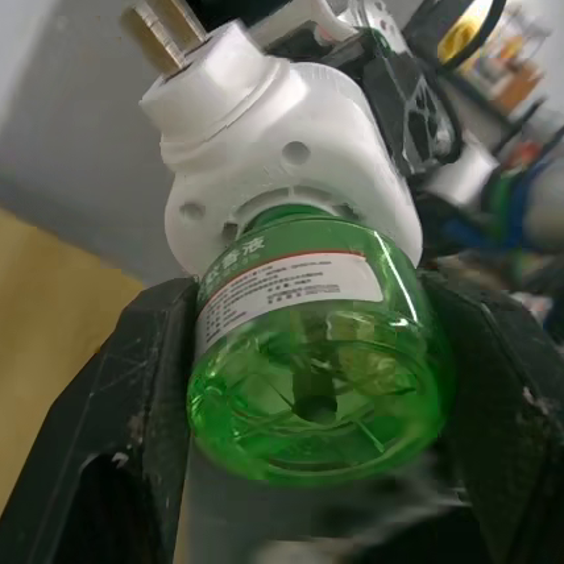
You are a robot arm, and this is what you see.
nearer the camera? the heater @ [277, 142] or the bottle @ [309, 328]

the bottle

Does the bottle @ [309, 328] stretch wider than 1 centimetre?

Yes

